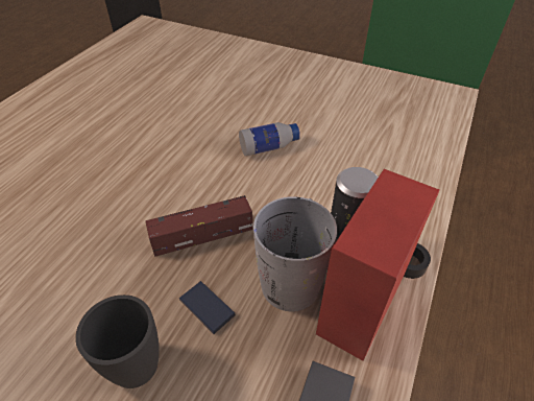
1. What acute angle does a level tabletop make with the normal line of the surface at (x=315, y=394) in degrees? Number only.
90
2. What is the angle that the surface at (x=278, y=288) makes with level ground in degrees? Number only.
86
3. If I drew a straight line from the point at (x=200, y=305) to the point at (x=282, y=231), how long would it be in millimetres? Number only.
137
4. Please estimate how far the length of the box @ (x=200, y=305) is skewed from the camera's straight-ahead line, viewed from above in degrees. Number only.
46
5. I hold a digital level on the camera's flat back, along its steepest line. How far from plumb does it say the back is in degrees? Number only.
46
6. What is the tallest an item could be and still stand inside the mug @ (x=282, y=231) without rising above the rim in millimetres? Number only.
117
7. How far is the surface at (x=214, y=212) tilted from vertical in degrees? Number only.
90
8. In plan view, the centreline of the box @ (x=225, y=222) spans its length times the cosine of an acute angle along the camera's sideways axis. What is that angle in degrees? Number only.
20
